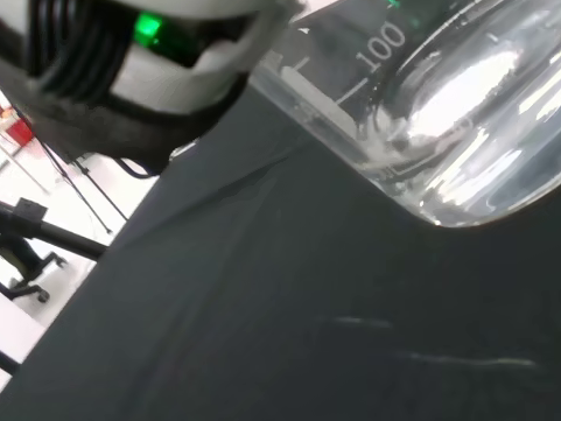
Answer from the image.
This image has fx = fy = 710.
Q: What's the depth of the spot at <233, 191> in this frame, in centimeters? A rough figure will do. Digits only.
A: 60
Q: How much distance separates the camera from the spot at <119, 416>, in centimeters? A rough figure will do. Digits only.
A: 43
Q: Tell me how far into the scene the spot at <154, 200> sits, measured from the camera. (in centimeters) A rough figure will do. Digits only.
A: 76
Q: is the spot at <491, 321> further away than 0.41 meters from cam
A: No.
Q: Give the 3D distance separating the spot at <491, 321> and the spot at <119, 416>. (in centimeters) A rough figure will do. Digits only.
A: 25
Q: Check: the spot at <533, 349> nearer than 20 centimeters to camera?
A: No.
